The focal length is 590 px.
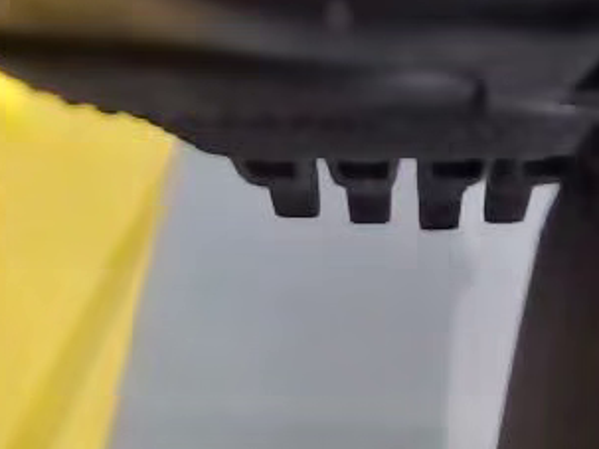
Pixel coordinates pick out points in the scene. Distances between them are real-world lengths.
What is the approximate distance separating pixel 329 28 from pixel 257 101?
12 mm

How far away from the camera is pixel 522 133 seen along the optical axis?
5.8 cm

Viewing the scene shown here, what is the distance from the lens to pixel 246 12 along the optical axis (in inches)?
1.76

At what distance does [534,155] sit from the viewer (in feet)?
0.218

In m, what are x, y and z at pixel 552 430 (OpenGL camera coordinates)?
(0.022, -0.018, -0.049)

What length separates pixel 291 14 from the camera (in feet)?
0.145

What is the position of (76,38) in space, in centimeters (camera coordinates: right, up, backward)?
(-1.7, 1.4, -5.1)

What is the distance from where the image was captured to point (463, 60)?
4.5 cm

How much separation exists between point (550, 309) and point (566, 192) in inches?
0.45

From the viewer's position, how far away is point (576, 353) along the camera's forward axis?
0.046 meters

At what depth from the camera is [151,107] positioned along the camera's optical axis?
0.196ft

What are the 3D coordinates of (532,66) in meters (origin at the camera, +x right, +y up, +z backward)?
(0.018, 0.013, -0.045)

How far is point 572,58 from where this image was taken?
1.72 inches

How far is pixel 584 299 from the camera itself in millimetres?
46

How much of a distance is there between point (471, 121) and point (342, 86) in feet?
0.048
